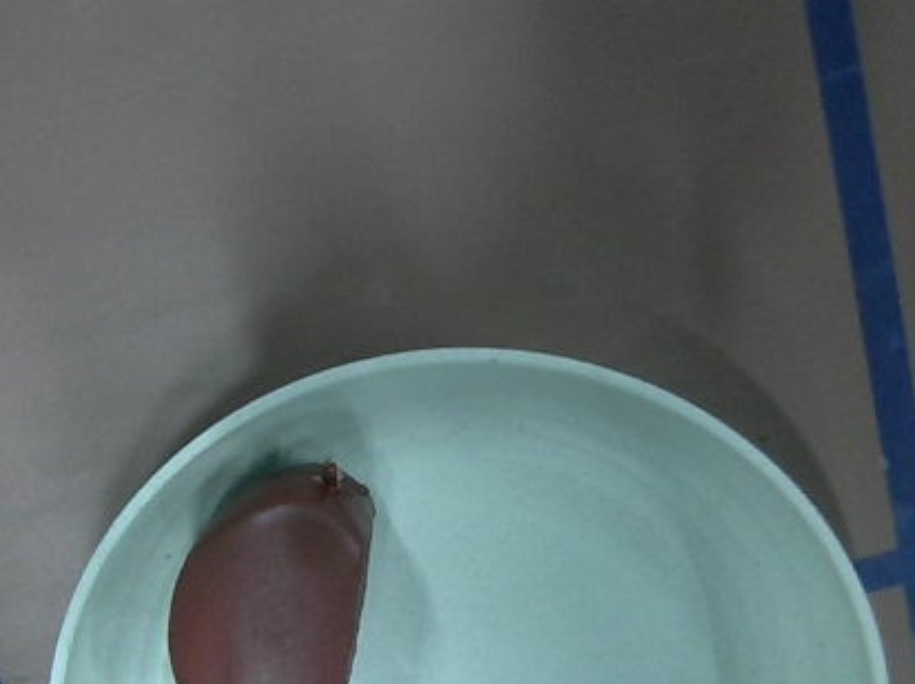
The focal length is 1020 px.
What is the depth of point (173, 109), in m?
0.233
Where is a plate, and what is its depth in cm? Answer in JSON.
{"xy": [617, 627], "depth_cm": 25.9}
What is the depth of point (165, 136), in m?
0.235
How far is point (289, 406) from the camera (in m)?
0.225
